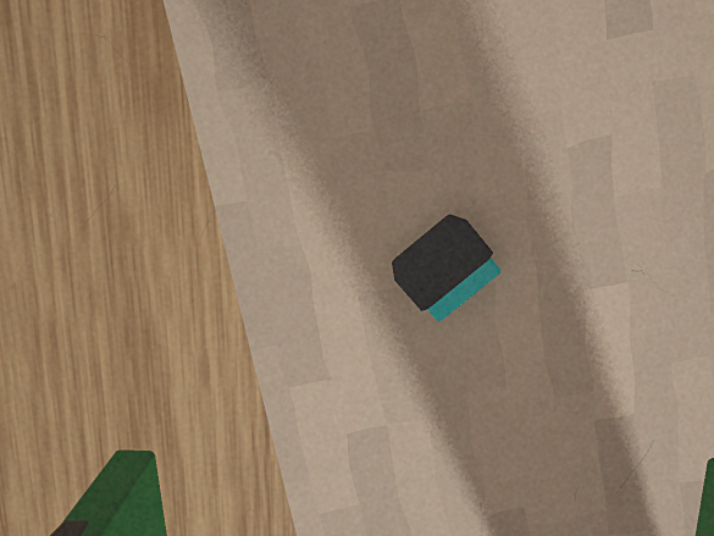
Estimate how far the plug at (444, 266) lies from point (352, 25) in the physical scene.
(A) 10.0 cm
(B) 5.9 cm
(C) 16.8 cm
(D) 28.4 cm
=> A
Pick the nearer of point (172, 503) and point (352, 25).
(A) point (172, 503)
(B) point (352, 25)
=> B
Where along the depth axis is the plug at (444, 266), counting from the camera?
(A) 38.9 cm
(B) 26.8 cm
=> B
Depth to point (442, 259), please.
(A) 26.7 cm
(B) 18.0 cm
=> A
